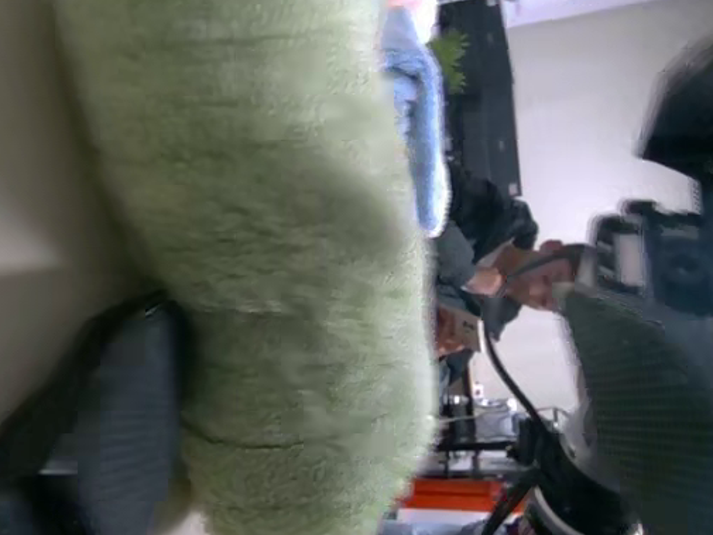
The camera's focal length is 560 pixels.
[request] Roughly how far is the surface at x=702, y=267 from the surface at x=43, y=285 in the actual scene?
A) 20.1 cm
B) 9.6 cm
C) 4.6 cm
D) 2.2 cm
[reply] A
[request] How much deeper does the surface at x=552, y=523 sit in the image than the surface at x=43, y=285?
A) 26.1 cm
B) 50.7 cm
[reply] A
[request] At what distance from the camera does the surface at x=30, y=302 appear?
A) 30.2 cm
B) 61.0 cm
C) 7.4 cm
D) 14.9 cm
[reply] C
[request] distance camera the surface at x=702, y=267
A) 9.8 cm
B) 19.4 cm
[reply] B
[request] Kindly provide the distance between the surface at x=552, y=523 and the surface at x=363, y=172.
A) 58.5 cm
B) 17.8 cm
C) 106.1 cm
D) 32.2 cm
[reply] D
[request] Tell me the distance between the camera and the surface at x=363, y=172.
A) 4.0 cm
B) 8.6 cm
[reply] B
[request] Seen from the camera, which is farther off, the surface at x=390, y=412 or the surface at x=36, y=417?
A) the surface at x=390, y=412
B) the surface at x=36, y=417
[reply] A
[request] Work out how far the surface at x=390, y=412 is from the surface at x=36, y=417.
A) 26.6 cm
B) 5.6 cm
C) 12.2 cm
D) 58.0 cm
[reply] B
